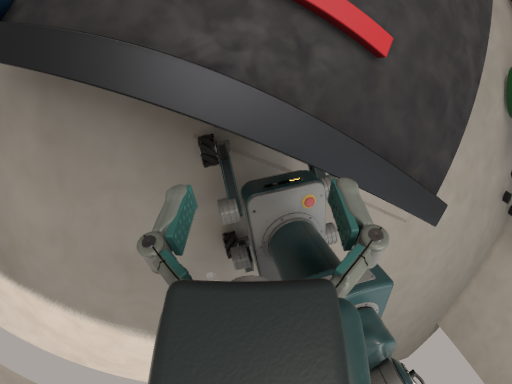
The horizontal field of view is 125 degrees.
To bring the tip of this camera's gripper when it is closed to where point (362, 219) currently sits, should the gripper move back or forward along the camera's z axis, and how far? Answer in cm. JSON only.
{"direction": "back", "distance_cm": 3.0}

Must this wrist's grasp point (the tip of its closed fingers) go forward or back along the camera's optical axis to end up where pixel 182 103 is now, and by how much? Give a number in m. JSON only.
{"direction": "forward", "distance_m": 0.038}

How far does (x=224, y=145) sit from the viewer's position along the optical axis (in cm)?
92.3

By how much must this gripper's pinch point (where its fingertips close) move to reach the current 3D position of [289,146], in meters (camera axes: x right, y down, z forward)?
(0.025, -0.037, 0.068)

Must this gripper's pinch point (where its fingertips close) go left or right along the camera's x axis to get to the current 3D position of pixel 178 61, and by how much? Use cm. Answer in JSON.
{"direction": "left", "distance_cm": 5.9}

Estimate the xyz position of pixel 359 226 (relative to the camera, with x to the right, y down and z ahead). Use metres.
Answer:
(0.043, 0.014, 0.091)

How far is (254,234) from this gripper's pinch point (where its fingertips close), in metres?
0.621

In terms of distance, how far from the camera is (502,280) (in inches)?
84.71

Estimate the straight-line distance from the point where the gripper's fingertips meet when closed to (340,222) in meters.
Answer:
0.043

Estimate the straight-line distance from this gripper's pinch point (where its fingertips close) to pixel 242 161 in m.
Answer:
0.996

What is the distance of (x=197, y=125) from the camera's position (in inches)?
39.09

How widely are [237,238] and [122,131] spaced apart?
81.2cm

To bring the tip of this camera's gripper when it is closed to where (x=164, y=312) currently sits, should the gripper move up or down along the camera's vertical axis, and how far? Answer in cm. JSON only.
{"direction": "down", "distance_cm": 2.1}

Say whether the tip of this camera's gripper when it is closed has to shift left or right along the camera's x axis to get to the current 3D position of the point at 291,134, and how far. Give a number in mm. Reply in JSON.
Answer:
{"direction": "right", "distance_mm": 26}

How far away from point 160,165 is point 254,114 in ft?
3.171

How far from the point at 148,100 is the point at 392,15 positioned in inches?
10.51

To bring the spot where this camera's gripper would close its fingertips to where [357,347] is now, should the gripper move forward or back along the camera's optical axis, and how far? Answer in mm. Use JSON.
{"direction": "back", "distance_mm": 76}

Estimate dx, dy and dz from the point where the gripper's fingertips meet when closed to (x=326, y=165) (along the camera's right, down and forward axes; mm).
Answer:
(60, -23, 82)

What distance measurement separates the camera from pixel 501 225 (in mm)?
2333

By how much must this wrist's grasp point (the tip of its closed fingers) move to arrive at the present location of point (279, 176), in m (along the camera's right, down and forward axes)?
(0.075, -0.051, 0.653)
